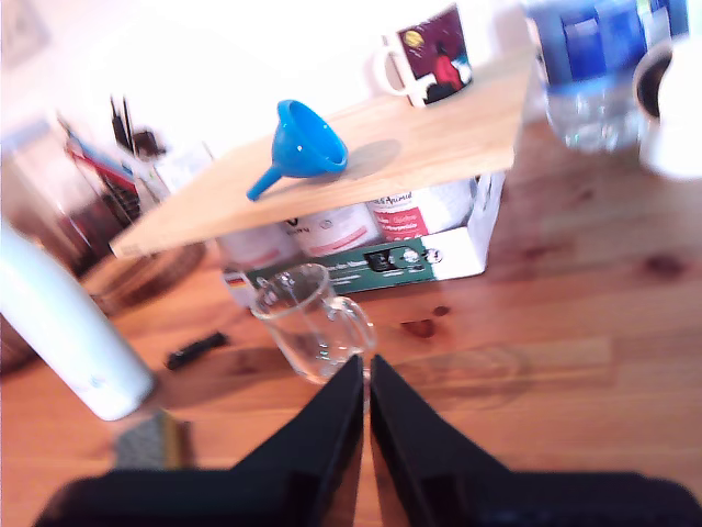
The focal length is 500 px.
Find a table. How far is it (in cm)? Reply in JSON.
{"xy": [569, 307], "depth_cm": 40.0}
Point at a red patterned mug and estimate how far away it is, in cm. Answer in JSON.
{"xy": [427, 54], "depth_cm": 49.5}
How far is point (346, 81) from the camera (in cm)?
81.1
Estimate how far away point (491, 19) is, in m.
0.70
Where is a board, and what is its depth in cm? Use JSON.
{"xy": [439, 136], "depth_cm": 43.7}
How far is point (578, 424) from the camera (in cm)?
31.5
